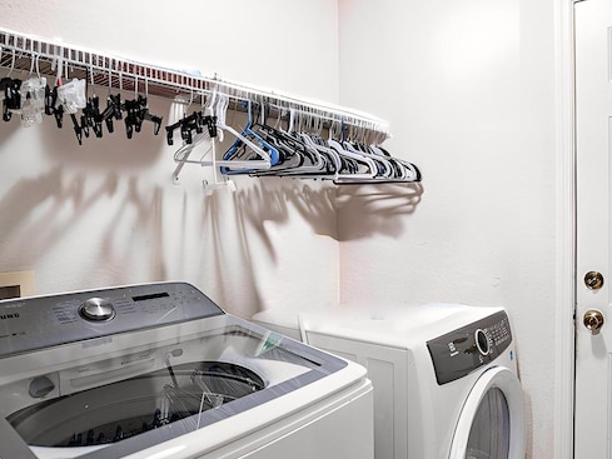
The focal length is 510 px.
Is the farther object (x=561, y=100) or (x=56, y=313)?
(x=561, y=100)

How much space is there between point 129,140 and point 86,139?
0.48 feet

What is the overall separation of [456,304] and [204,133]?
1.31 metres

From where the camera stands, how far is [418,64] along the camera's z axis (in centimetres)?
235

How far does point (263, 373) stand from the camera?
1.25m

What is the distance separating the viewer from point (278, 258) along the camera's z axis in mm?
2344

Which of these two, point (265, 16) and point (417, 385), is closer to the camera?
point (417, 385)

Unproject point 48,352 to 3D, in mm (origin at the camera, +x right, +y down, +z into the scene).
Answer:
(-606, 288, 1208)

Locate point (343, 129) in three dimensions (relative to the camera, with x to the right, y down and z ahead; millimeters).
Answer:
(172, -455, 2303)

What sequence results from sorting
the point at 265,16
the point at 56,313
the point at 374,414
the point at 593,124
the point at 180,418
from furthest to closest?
the point at 265,16 → the point at 593,124 → the point at 374,414 → the point at 56,313 → the point at 180,418

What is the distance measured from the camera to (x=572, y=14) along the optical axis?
191 centimetres

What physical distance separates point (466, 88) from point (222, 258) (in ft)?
4.21

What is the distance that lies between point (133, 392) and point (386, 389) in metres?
0.76

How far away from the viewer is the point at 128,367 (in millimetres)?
1273

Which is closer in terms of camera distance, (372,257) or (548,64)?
(548,64)

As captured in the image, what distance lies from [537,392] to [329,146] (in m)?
1.30

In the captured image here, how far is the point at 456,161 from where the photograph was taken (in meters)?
2.24

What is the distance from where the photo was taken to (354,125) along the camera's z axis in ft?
7.48

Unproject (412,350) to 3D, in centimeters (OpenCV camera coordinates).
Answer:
(32, 36, 151)

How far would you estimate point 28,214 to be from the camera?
155cm

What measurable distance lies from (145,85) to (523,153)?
1.46 m

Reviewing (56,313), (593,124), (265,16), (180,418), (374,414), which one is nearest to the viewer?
(180,418)

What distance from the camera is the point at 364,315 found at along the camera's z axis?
1.94 m
